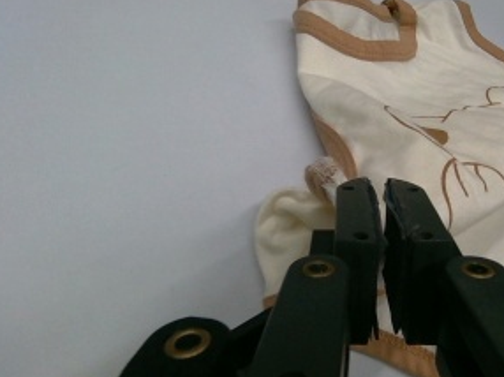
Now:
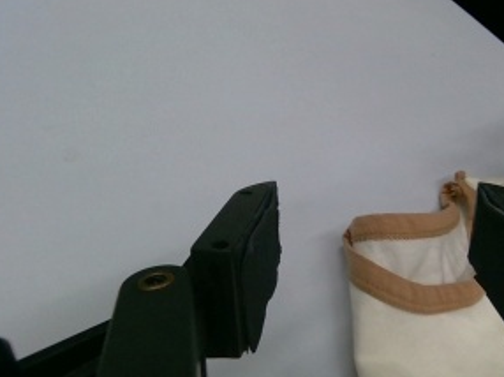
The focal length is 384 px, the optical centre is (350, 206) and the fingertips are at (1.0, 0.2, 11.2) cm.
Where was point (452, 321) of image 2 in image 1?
[378, 69]
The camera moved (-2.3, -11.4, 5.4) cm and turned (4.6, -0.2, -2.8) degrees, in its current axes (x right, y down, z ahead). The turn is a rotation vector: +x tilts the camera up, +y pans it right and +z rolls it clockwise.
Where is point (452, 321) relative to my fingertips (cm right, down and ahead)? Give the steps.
Match in image 1: (378, 69)
Lens distortion: small
Corrected for the turn = (378, 69) rotated by (-4.6, 0.2, 2.8) degrees = (384, 104)
Parallax in y = 104 − 321 = -217 px
Pixels from centre = 104 − 206 = -102 px
Depth = (focal length × move down − pixels from centre × move ahead) / parallax = (384 × (-11.4) − (-102) × 5.4) / (-217) = (-4377.6 − (-550.8)) / (-217) = -3826.8 / (-217) = 17.6 cm
Right of the camera = (x − centre x) × depth / focal length = (452 − 350) × 17.6 / 384 = 4.7 cm
Down from the camera = (y − centre y) × depth / focal length = (321 − 206) × 17.6 / 384 = 5.3 cm
From the fingertips = (right, down, depth) − fingertips = (4.7, 5.3, 17.6) − (1.0, 0.2, 11.2) = (3.7, 5.1, 6.4) cm
Between the fingers? no
